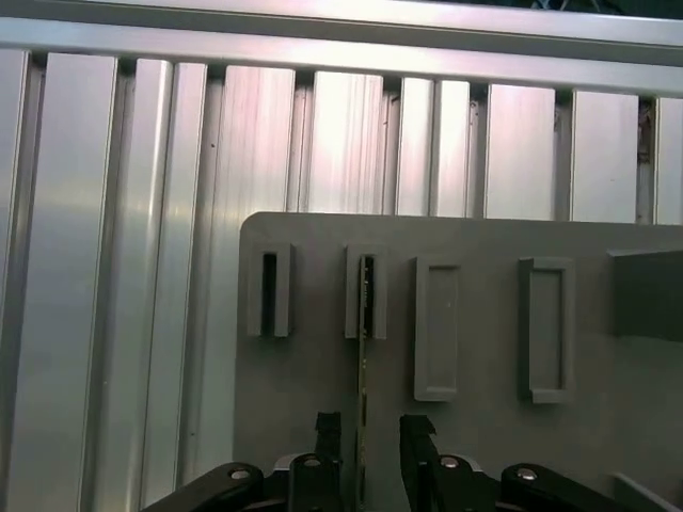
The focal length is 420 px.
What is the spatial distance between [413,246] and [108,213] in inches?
5.30

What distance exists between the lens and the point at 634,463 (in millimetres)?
178

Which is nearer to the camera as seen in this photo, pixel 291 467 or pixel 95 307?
pixel 291 467

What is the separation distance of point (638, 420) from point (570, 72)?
0.518 ft

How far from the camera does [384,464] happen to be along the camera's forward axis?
6.81 inches

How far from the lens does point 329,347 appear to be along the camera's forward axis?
0.577ft

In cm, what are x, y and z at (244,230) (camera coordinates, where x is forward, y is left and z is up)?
(17.9, 4.0, 1.3)

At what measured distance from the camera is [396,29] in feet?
0.628

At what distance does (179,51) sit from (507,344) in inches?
7.57

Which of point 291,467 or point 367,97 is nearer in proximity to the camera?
point 291,467

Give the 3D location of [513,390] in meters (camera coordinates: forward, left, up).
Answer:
(0.177, -0.073, -0.054)

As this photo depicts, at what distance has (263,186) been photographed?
0.617 ft

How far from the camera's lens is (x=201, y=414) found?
0.183 metres

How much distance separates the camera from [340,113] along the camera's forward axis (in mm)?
190

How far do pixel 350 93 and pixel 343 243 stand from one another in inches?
2.76

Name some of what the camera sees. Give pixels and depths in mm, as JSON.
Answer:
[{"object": "grey holder tray", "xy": [480, 235], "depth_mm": 179}]

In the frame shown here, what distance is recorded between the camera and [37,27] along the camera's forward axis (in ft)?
0.612

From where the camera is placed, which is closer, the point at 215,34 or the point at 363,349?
the point at 363,349
